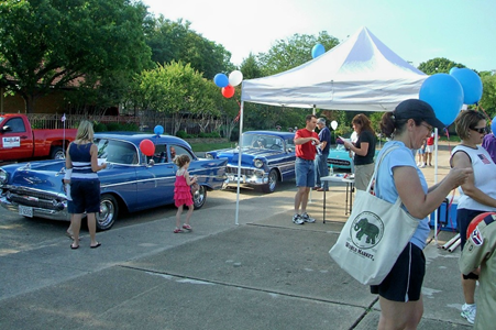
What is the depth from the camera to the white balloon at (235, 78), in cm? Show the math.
Opposite edges: (235, 69), (235, 86)
Real size across the line of sight ~ 31.1 cm
Apparent size = 86 - 69 = 17 px
Focal length ~ 460 px
Distance from the camera = focal length * real size / apparent size = 460 * 31.1 / 17 = 841.5 cm
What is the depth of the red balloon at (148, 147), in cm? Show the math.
Opposite edges: (147, 138), (147, 156)
Real size across the line of sight ~ 30.7 cm
Apparent size = 156 - 138 = 18 px
Distance from the camera = focal length * real size / apparent size = 460 * 30.7 / 18 = 784.6 cm
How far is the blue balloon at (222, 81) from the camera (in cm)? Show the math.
Opposite edges: (213, 80), (228, 80)
Real size across the line of sight ~ 28.6 cm
Apparent size = 228 - 213 = 15 px
Distance from the camera = focal length * real size / apparent size = 460 * 28.6 / 15 = 877.1 cm
